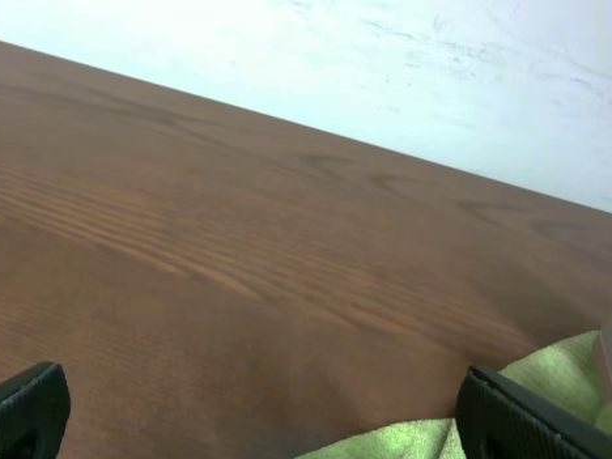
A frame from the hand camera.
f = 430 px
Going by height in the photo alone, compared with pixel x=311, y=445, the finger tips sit higher.
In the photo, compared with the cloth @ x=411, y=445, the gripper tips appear higher.
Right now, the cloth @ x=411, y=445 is 20.7 centimetres from the gripper tips.
